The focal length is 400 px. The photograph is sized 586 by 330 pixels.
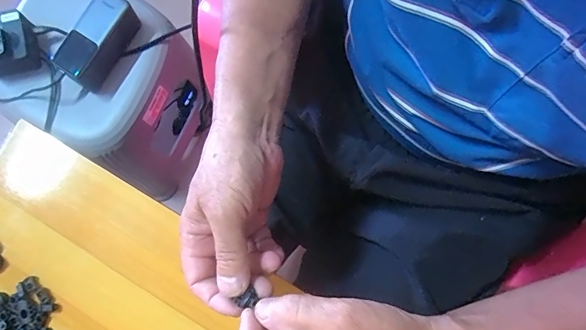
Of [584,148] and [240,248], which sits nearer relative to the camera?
[240,248]

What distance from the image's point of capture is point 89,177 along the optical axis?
35.0 centimetres

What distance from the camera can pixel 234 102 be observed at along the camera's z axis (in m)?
0.283

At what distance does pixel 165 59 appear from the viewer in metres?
0.595

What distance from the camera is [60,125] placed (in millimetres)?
564

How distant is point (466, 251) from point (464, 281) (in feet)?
0.104

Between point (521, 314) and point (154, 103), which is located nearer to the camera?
point (521, 314)

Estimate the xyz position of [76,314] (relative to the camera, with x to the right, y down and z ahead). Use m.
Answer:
(-0.201, 0.138, 0.332)

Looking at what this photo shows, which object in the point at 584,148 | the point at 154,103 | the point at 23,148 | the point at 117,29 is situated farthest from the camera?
the point at 154,103

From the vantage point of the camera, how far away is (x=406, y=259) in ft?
1.398

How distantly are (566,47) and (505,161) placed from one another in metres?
0.139

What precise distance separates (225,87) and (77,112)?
0.391m

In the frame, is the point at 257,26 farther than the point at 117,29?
No

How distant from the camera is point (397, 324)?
0.238 m

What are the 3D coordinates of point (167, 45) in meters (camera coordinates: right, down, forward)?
(-0.191, -0.180, 0.594)

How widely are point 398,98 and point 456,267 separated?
187 millimetres

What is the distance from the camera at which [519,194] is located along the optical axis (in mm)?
413

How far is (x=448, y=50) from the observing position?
12.36 inches

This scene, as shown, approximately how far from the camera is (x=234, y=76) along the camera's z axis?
291 millimetres

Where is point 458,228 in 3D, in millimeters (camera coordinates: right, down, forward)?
(164, 66, 427)

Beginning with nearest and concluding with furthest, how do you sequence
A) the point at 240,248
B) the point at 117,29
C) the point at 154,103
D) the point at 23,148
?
the point at 240,248 < the point at 23,148 < the point at 117,29 < the point at 154,103

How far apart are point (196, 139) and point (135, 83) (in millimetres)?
272

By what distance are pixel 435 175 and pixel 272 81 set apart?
0.198 metres
